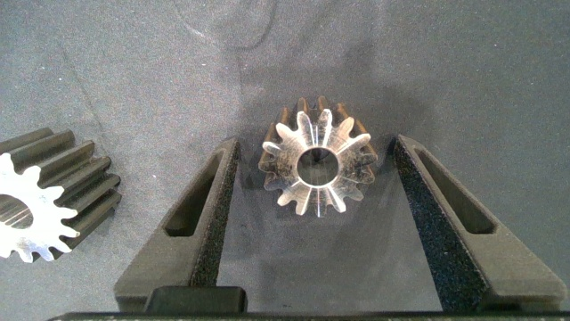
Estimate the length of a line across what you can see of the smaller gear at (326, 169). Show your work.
Physical size ≈ 4.0 cm
Endpoints: (279, 120), (354, 199)
Size in the image = √((354 - 279)² + (199 - 120)²) = 109 px
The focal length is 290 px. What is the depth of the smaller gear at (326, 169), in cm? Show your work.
Depth = focal length × physical size / size in the image = 290 × 4.0 / 109 = 10.6 cm
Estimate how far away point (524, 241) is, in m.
0.139
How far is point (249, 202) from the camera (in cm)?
13.9
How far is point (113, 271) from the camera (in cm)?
16.1
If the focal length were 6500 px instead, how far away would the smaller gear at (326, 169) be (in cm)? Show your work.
Depth = focal length × physical size / size in the image = 6500 × 4.0 / 109 = 238.5 cm
